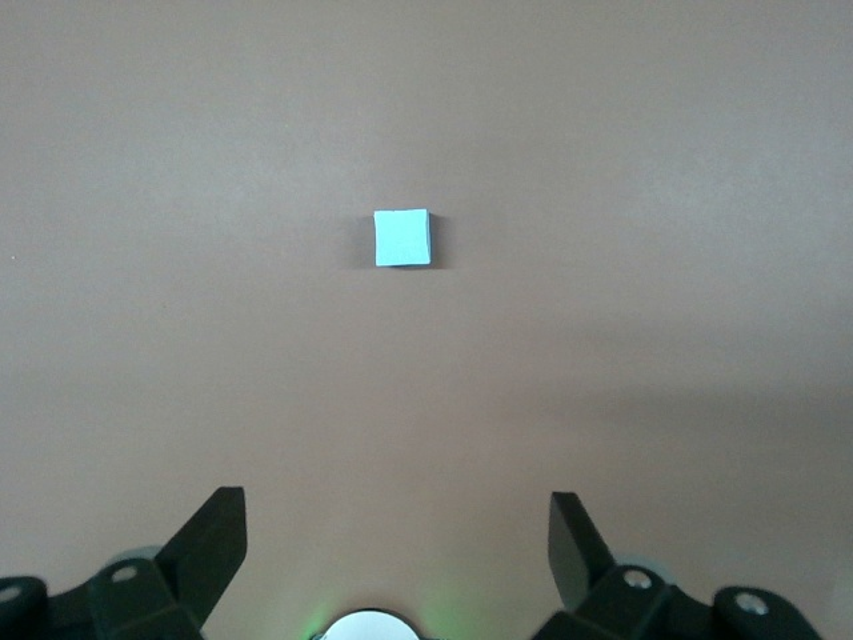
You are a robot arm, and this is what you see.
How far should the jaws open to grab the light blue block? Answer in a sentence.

That'd be about 0.060 m.

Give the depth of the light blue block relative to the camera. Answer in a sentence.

Its depth is about 0.579 m.

